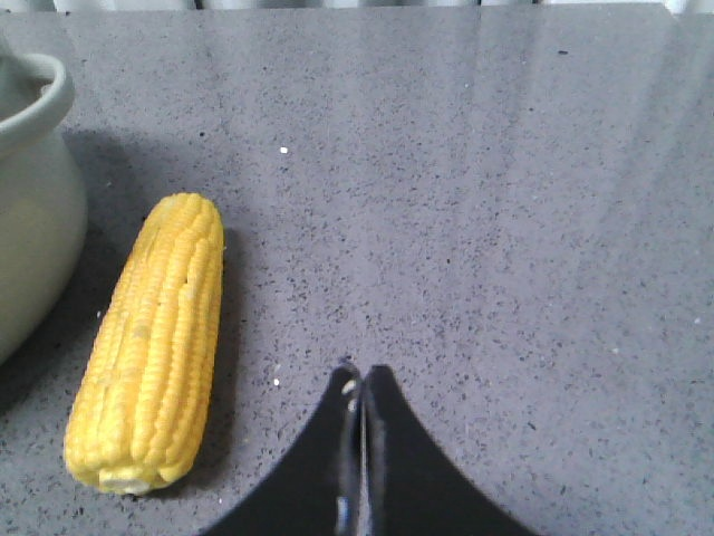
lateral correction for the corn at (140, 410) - left
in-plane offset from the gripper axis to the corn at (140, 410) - left 0.082 meters / down 0.055 meters
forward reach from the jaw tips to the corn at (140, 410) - 0.075 meters
